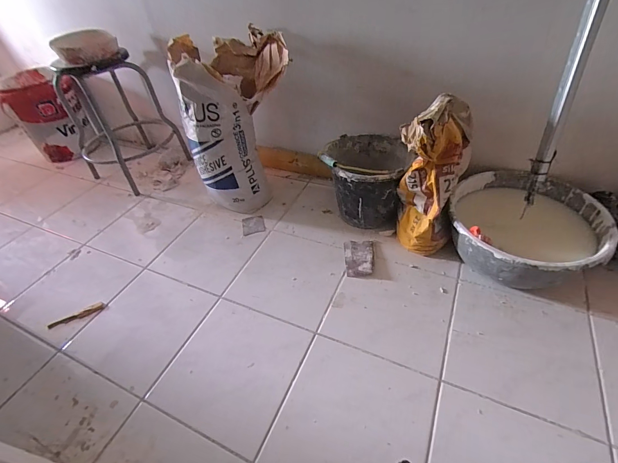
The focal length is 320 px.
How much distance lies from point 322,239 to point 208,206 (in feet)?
1.635

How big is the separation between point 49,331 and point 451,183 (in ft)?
3.899

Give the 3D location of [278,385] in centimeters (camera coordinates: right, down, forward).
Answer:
(-7.0, 35.1, 73.3)

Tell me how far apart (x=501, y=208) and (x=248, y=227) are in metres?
0.792

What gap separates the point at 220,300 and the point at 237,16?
1.025m

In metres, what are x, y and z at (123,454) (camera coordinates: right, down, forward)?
(-0.382, 0.459, 0.662)

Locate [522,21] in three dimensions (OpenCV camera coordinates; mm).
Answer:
(504, -496, 759)

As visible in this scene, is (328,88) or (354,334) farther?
(328,88)

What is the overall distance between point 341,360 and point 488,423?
0.315 m

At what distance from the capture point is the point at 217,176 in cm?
110.3

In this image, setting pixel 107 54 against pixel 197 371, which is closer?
pixel 197 371

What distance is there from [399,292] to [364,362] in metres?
0.229

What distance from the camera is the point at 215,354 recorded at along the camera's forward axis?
80.2cm

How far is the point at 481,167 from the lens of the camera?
99.1cm

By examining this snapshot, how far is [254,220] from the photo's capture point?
3.839 ft

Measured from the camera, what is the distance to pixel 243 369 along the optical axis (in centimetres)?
76.7

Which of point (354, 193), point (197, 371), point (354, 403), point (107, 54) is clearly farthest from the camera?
point (107, 54)

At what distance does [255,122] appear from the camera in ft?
3.884

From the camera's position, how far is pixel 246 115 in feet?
3.439

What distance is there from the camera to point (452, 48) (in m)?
0.862

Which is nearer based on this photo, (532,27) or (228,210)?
(532,27)

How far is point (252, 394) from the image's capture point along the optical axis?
2.366 ft

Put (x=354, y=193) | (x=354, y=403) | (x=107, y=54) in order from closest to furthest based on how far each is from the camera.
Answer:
(x=354, y=403), (x=354, y=193), (x=107, y=54)
